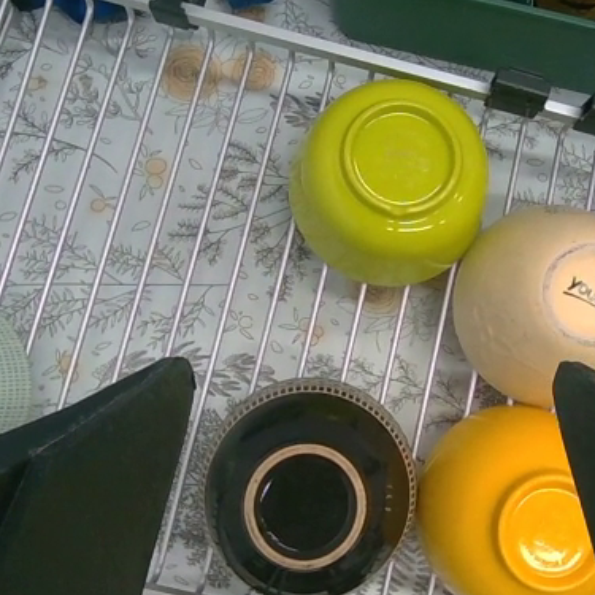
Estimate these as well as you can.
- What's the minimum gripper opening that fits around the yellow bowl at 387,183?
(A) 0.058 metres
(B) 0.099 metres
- B
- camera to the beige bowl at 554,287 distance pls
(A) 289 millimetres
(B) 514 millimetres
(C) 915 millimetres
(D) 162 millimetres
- A
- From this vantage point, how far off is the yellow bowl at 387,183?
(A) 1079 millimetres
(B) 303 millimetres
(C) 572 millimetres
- B
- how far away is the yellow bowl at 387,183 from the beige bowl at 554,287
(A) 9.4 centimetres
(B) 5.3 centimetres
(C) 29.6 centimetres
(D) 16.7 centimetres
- A
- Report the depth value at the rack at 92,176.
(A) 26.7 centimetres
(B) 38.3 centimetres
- B
